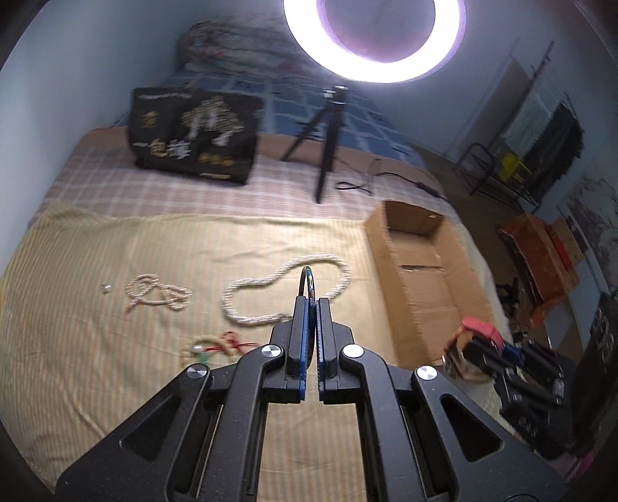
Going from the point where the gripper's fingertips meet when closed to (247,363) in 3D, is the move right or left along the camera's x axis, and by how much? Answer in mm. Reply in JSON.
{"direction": "left", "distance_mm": 20}

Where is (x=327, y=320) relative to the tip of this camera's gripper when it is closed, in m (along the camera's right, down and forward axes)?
(0.008, -0.002, -0.033)

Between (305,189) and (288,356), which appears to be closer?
(288,356)

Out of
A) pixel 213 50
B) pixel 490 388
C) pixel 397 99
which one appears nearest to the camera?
pixel 490 388

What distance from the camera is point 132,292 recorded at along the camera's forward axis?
0.705 ft

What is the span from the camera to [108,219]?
24.8 centimetres

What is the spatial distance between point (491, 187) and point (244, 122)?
2.583 metres

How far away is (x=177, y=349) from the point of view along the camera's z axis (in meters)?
0.203

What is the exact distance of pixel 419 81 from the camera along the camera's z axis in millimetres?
1313

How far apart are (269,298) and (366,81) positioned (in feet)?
1.106

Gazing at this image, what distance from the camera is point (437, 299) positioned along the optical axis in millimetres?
344

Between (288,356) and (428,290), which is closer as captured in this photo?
(288,356)

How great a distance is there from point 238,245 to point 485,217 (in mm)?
1829

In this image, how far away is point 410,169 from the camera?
2.064 feet

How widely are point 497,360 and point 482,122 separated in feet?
7.707

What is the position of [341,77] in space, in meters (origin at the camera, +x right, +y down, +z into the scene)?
(0.047, -0.244, 0.285)

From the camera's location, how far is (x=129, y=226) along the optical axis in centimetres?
25.6

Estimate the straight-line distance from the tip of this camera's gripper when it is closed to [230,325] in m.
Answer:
0.149

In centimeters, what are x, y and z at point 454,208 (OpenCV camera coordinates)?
(94.0, -22.9, 132.8)

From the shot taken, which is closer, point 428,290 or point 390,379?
point 390,379

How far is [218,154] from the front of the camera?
12.86 inches

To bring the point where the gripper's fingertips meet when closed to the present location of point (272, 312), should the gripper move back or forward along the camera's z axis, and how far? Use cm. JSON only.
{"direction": "forward", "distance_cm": 13.4}

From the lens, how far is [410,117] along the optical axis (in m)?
1.578

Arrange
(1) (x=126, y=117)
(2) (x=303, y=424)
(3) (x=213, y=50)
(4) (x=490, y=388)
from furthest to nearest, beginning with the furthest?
(3) (x=213, y=50), (1) (x=126, y=117), (4) (x=490, y=388), (2) (x=303, y=424)

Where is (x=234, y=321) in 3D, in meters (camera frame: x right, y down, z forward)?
(-0.083, 0.085, 0.244)

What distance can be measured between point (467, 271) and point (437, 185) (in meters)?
0.391

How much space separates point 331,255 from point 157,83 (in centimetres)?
91.5
